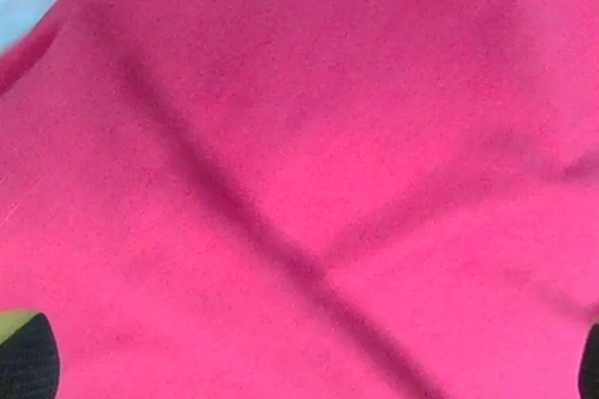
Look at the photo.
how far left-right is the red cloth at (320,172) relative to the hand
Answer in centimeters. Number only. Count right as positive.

0.1

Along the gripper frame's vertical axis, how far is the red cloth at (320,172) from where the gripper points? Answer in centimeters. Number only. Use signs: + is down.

2.4

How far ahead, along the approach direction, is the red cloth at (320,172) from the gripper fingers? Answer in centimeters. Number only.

9.0

